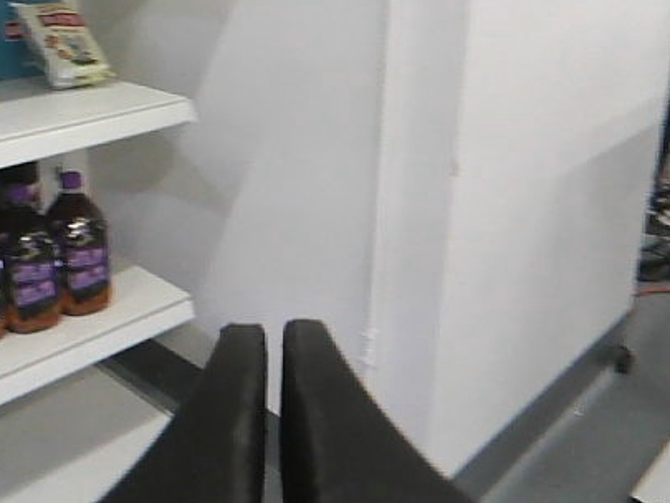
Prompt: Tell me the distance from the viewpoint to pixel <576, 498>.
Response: 154.6 centimeters

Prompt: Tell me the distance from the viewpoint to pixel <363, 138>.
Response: 118.8 centimeters

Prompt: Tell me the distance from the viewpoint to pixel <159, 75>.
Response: 141.7 centimeters

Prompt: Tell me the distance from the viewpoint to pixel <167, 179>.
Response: 149.6 centimeters

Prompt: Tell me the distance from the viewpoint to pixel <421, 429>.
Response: 130.1 centimeters

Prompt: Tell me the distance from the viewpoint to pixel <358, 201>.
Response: 123.1 centimeters

